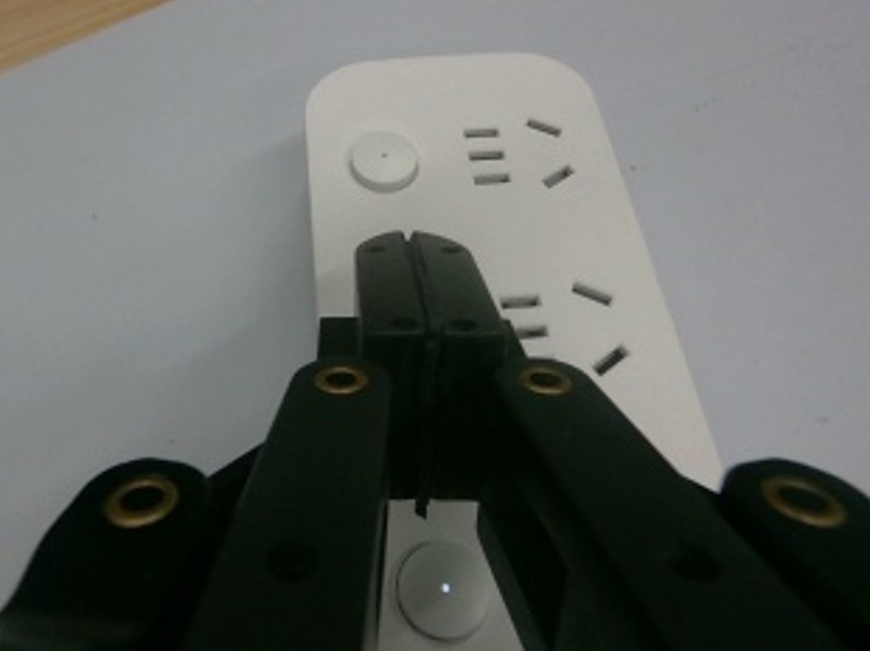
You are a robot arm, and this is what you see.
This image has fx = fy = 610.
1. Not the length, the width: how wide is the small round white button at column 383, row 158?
1.4 cm.
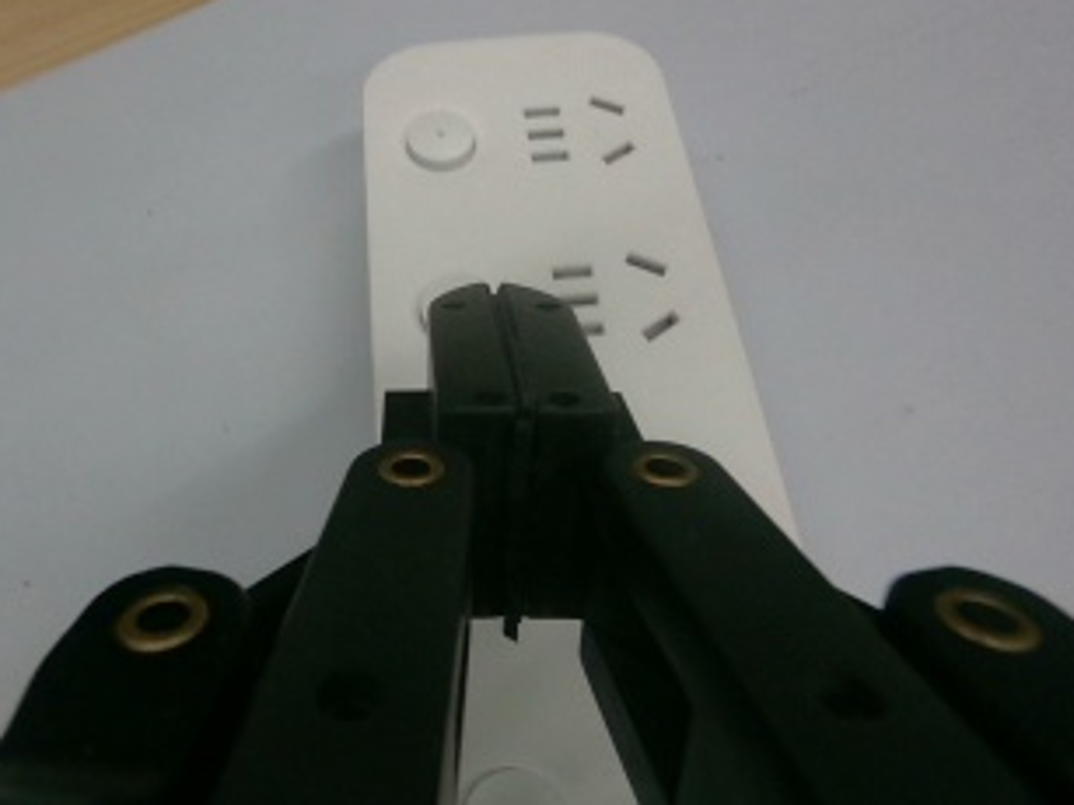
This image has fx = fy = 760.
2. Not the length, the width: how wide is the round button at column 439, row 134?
1.5 cm.
